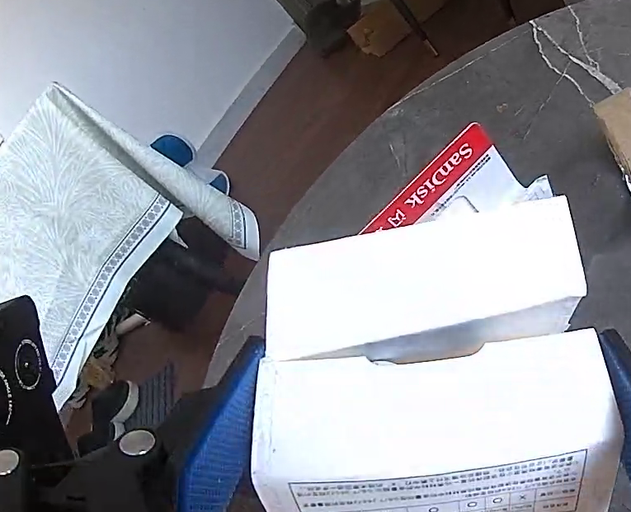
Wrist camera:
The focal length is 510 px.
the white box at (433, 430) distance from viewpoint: 0.092 m
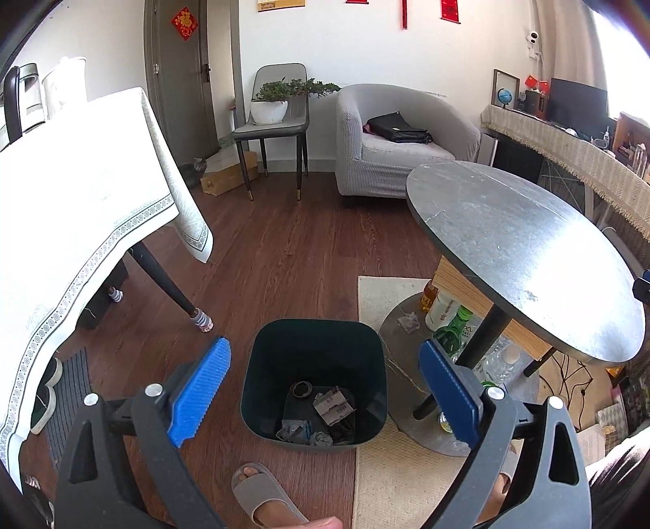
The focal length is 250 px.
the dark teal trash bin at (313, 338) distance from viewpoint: 0.478 m
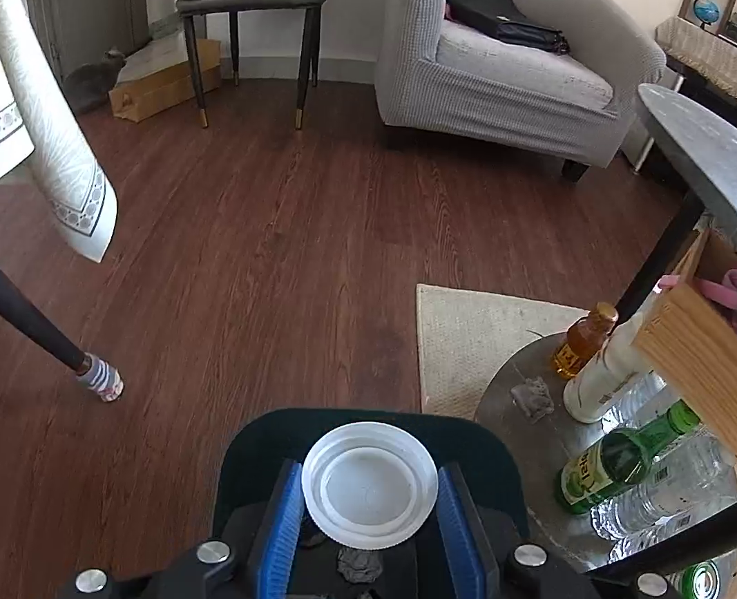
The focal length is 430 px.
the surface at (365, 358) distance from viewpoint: 0.678 m
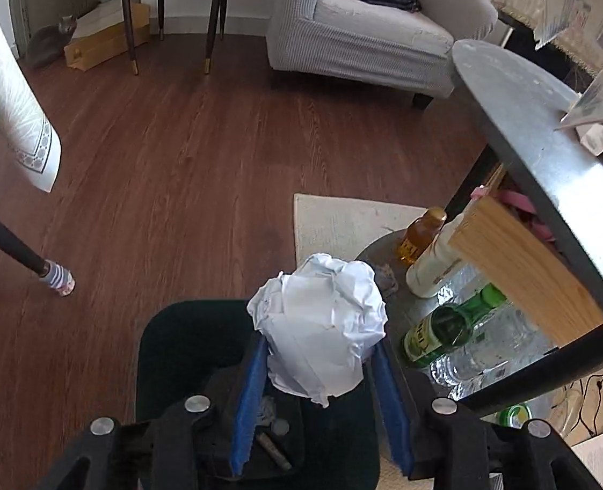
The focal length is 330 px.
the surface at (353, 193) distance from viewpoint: 0.841 m
